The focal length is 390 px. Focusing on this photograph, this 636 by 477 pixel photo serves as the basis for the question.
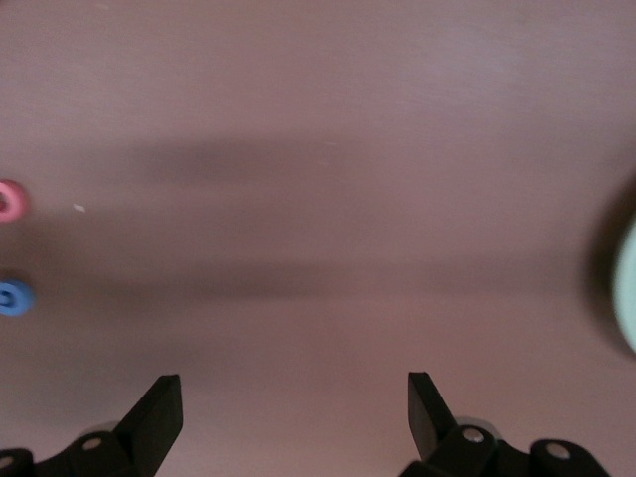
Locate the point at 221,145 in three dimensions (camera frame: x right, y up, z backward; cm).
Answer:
(-7.1, 6.8, -27.6)

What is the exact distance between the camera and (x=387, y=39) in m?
0.248

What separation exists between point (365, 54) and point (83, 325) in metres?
0.317

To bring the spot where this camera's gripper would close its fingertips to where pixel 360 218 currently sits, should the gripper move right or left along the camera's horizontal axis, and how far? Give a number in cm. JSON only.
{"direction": "right", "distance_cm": 4.1}

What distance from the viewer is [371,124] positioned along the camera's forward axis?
0.870 feet

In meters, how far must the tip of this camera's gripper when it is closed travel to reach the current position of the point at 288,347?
0.166

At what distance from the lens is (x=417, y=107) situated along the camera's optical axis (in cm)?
26.0

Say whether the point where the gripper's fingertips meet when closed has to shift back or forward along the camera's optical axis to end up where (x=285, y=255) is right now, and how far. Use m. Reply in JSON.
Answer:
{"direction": "forward", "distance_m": 0.136}

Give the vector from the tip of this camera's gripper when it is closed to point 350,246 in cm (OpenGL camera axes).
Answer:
(3.4, 5.5, -13.1)

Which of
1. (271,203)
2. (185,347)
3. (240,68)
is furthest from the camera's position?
(185,347)

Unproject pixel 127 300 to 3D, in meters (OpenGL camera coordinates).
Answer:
(-0.162, -0.051, -0.322)

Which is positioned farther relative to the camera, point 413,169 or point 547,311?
point 547,311

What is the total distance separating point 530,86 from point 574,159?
6.1 centimetres

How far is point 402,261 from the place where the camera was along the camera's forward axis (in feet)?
0.970

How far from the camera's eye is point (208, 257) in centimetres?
30.5

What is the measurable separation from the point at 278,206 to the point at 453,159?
0.130 m

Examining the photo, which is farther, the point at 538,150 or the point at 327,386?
the point at 327,386

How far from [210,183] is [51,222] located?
0.137 metres

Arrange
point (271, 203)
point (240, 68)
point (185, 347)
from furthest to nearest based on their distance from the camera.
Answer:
point (185, 347), point (271, 203), point (240, 68)

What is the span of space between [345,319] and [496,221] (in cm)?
13.8

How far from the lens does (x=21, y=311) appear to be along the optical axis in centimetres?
32.5

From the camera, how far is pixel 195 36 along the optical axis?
0.254 m

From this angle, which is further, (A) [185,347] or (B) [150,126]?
(A) [185,347]

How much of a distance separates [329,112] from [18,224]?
0.263 m

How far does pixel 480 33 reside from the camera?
244 mm

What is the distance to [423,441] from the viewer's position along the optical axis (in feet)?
0.413

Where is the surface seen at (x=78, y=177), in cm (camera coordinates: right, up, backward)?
(-18.4, 4.8, -29.0)
